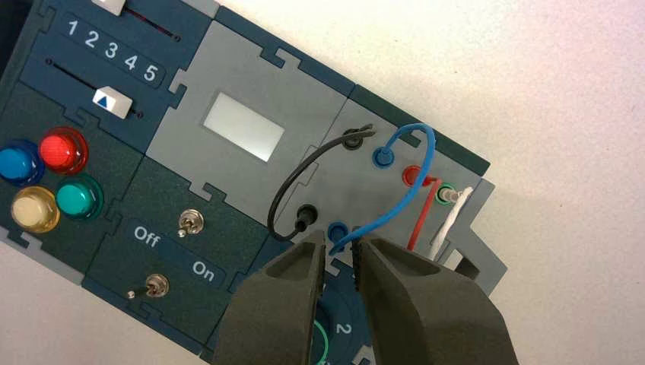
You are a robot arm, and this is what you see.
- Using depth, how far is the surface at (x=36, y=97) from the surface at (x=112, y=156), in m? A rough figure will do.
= 0.06
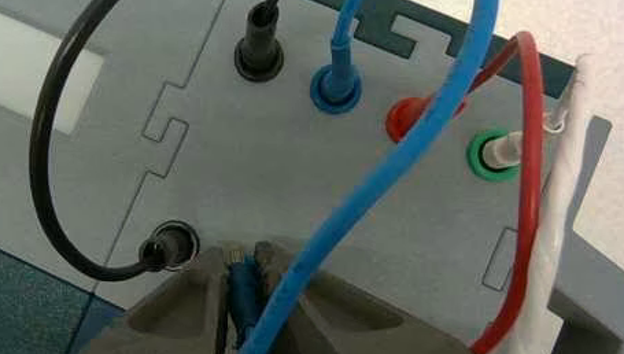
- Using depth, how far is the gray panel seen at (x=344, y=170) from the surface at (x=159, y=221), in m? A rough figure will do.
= 0.05
